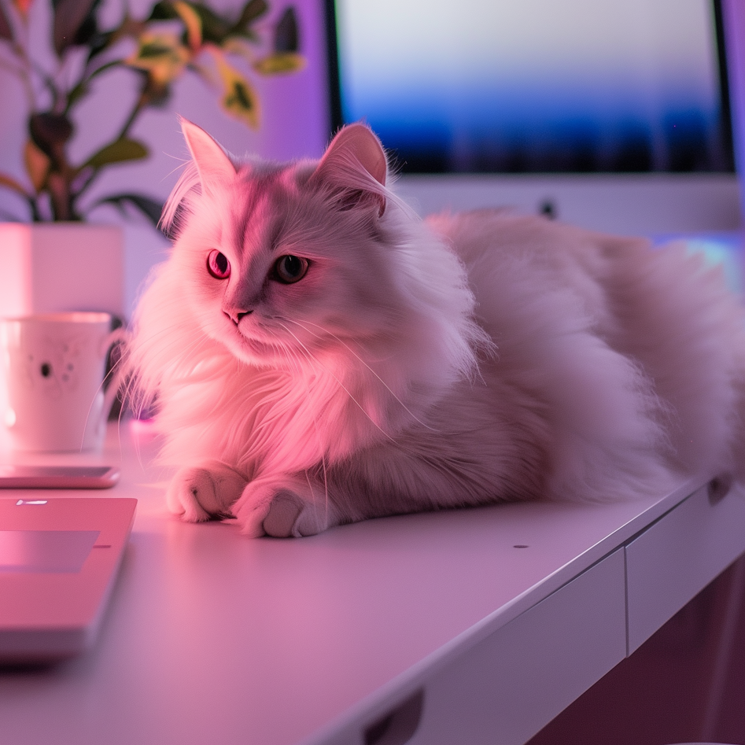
The white plant pot lies at roughly 1.16 m from the camera.
The surface at x=45, y=158 is at a depth of 1.27 m.
The potted plant at x=52, y=128 and the white plant pot at x=28, y=288 are 0.14 m apart.
Of the pair the potted plant at x=52, y=128 and the white mug, the one farther out is the potted plant.
